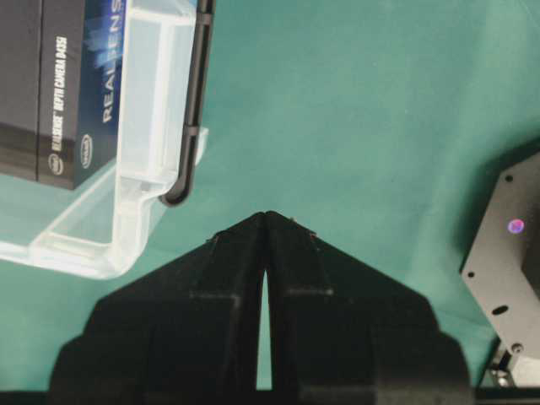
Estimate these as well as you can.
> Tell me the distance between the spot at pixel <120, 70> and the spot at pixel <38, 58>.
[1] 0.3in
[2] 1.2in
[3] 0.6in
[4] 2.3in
[4]
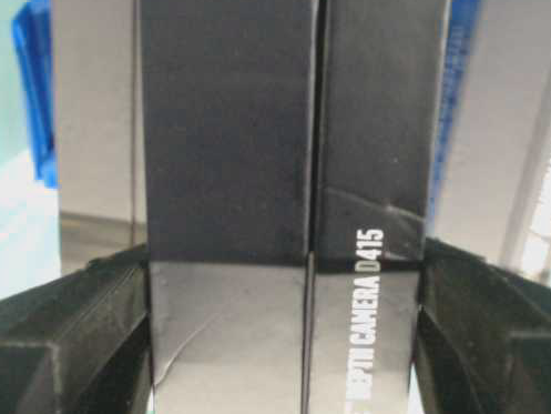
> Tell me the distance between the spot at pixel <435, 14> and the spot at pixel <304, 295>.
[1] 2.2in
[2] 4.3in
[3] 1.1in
[1]
